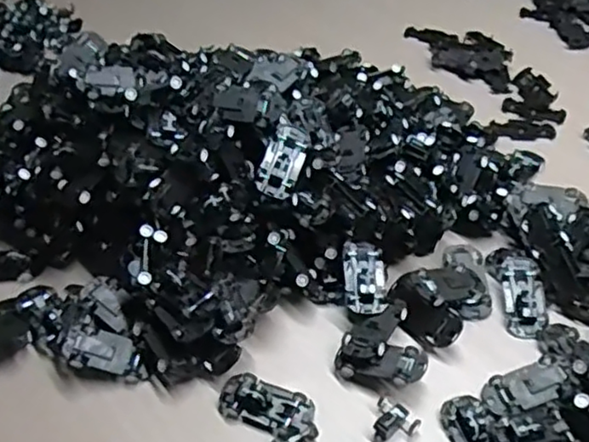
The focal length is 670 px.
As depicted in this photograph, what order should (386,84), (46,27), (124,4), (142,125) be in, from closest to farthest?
1. (142,125)
2. (386,84)
3. (46,27)
4. (124,4)

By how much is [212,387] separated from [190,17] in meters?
0.63

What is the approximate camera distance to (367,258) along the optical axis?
0.52 m

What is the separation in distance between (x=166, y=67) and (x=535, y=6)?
0.54 meters

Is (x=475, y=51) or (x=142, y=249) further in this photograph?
(x=475, y=51)

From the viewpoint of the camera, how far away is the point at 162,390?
475 millimetres

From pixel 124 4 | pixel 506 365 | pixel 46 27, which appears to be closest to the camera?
pixel 506 365

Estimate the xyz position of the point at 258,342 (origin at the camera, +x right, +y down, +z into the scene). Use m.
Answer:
(-0.027, 0.091, 0.494)

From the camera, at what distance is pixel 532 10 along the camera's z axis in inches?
34.47

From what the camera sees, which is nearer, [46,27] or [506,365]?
[506,365]

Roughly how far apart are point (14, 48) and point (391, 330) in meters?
0.61

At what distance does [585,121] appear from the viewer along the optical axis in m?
0.69

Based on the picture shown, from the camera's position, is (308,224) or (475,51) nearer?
(308,224)

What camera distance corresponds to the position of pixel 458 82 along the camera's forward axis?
2.481 ft

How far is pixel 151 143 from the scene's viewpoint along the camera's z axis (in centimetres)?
52.8

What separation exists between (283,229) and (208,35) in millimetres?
464

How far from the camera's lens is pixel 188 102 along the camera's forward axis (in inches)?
21.57

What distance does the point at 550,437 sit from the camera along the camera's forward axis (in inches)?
16.86

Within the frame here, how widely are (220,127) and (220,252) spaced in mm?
103

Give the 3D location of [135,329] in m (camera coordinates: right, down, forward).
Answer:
(-0.118, 0.081, 0.494)

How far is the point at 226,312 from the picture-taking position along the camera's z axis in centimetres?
47.6

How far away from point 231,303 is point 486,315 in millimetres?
196

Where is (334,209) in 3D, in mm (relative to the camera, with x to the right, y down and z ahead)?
(32, -9, 531)
